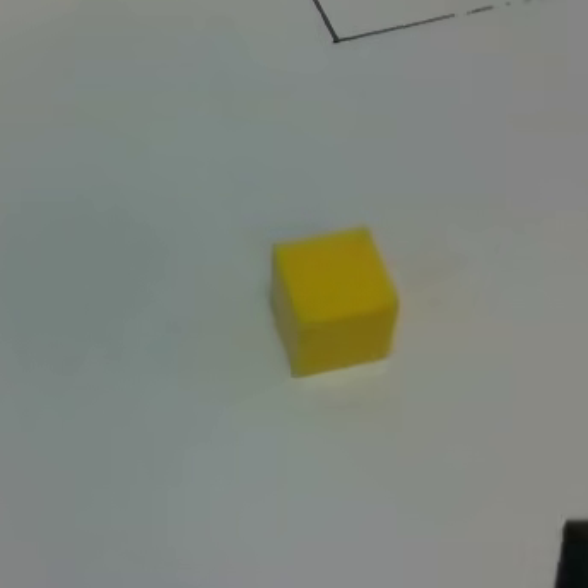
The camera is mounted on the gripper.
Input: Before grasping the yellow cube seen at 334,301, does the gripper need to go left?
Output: No
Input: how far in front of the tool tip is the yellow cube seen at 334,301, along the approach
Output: 23.7 cm
